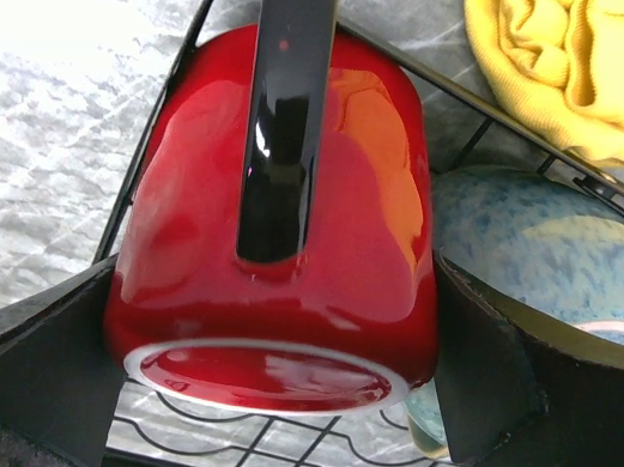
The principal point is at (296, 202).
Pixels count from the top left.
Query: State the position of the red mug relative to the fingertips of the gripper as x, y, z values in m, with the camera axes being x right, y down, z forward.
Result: (0.001, -0.002, -0.059)
